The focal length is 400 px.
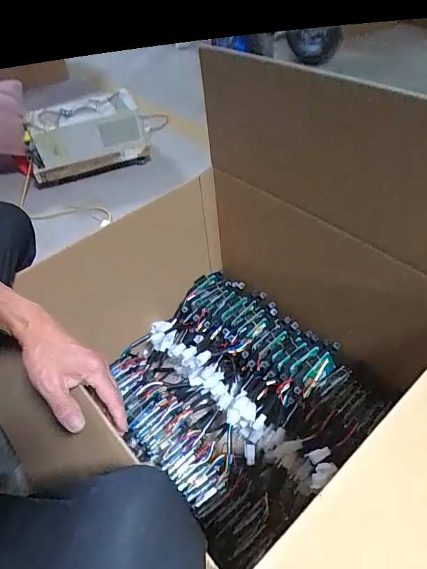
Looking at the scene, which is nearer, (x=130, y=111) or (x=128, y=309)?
(x=128, y=309)

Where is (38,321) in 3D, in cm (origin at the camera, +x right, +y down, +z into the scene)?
(-19.9, 4.2, 45.0)

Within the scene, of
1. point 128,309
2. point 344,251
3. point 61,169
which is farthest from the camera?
point 61,169

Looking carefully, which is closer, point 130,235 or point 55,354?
point 55,354

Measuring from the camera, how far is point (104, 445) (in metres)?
0.428

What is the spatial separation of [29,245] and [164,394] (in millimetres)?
393

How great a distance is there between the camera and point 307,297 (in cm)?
87.4

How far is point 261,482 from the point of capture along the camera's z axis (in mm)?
654

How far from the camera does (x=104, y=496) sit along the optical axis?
0.290 m

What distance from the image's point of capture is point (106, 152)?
164.2cm

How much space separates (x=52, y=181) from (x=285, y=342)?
4.433 ft

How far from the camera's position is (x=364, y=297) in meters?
0.795

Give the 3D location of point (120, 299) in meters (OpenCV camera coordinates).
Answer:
(-0.273, 0.044, 1.158)

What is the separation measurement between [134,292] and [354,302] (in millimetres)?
606

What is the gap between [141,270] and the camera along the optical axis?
1075 mm

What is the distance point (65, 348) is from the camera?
1.468ft

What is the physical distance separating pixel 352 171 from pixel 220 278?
0.423m

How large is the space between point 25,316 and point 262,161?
0.391 meters

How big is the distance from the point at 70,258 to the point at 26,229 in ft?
1.833

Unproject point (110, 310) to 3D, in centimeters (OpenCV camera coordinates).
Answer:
(-30.9, 7.9, 118.9)

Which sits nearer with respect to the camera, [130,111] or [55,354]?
[55,354]

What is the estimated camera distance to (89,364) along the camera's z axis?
1.473 ft

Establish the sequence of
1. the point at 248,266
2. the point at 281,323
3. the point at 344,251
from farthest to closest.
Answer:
the point at 248,266 → the point at 281,323 → the point at 344,251
